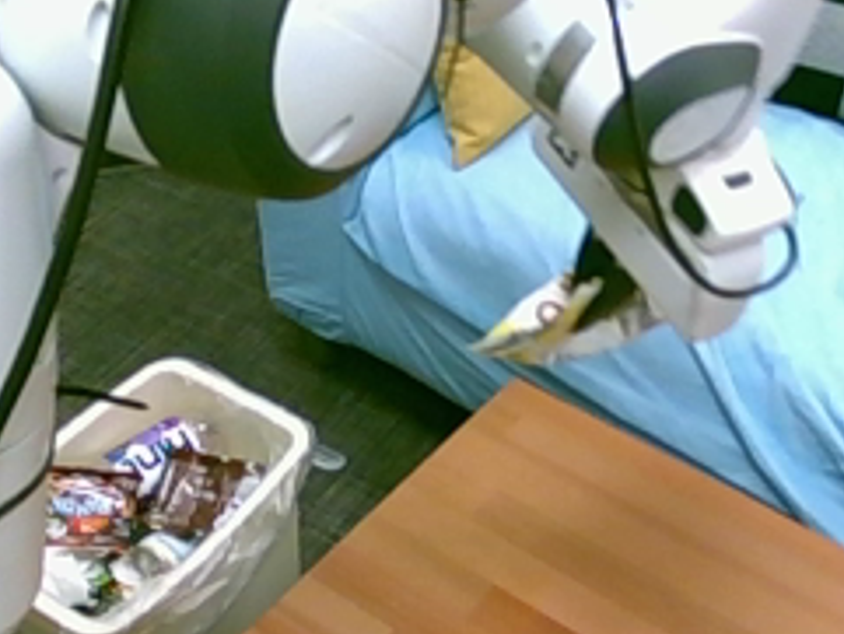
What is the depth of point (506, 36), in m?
0.724
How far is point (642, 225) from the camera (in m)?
0.871
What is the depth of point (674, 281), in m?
0.861
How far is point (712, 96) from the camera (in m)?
0.707
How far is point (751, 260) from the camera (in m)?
0.828
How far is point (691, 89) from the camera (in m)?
0.691
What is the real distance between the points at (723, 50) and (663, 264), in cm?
18.6
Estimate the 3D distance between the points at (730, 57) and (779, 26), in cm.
5.0
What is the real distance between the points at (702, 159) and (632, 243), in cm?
9.4
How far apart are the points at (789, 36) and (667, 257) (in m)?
0.162
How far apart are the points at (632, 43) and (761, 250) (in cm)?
19.7
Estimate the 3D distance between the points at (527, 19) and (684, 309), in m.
0.231
